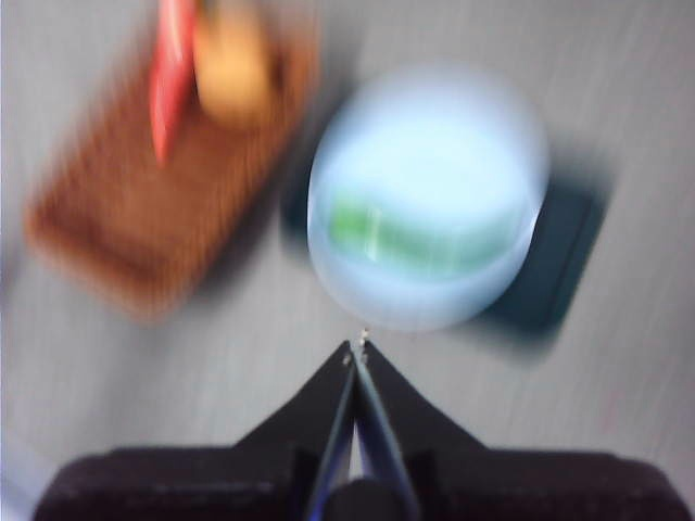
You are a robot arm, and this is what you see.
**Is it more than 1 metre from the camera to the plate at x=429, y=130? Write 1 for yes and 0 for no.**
0

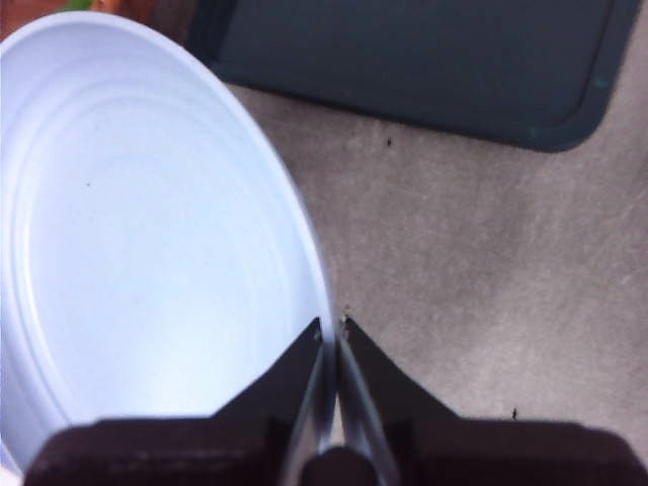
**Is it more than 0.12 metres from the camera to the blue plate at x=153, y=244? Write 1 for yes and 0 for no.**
1

